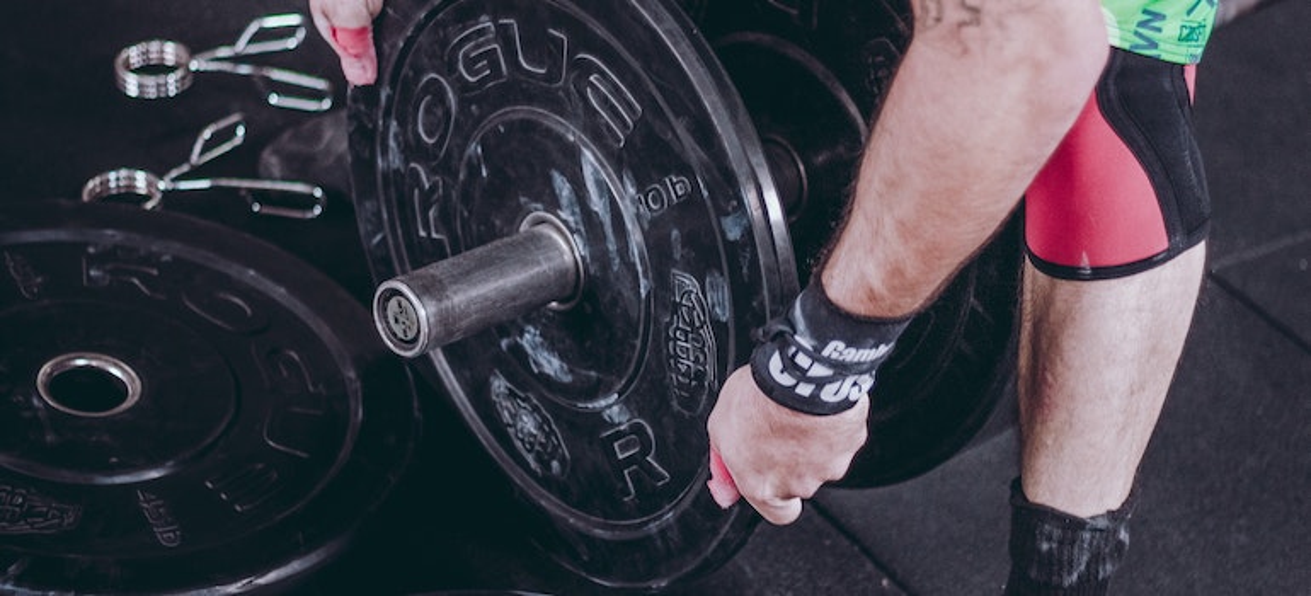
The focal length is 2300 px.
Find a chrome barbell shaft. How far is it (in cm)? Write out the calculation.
Position in the image: (477, 290)
Edges: (377, 326), (578, 252)
Size in pixels = sqrt((578 - 377)^2 + (326 - 252)^2) = 214 px
Actual size: about 12.4 cm
Distance = focal length * actual size / size in pixels = 2300 * 12.4 / 214 = 133.3 cm
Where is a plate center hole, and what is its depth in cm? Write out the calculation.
Position in the image: (89, 385)
Edges: (36, 380), (140, 389)
Size in pixels = sqrt((140 - 36)^2 + (389 - 380)^2) = 104 px
Actual size: about 6.9 cm
Distance = focal length * actual size / size in pixels = 2300 * 6.9 / 104 = 152.6 cm
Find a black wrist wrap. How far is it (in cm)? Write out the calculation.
Position in the image: (821, 355)
Edges: (751, 375), (908, 324)
Size in pixels = sqrt((908 - 751)^2 + (375 - 324)^2) = 165 px
Actual size: about 8.7 cm
Distance = focal length * actual size / size in pixels = 2300 * 8.7 / 165 = 121.3 cm
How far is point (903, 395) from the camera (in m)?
1.479
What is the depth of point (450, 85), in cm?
142.0
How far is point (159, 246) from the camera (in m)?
1.591
